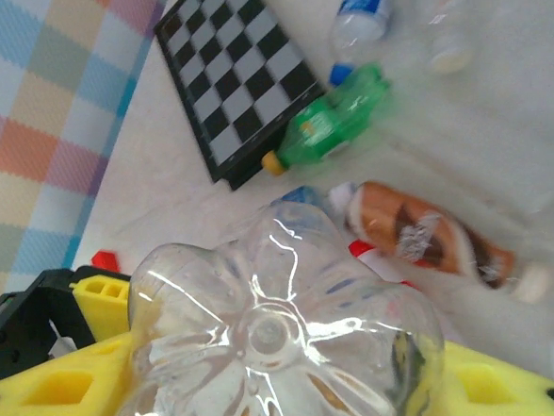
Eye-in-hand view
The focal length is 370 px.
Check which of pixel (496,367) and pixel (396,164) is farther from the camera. pixel (396,164)
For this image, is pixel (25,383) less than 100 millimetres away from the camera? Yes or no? yes
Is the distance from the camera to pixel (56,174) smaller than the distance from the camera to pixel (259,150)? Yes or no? no
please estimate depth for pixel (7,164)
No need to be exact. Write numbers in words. six hundred eleven millimetres
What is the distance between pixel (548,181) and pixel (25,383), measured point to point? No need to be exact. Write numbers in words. three hundred eighty-four millimetres
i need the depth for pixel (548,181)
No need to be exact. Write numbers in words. three hundred twenty-three millimetres
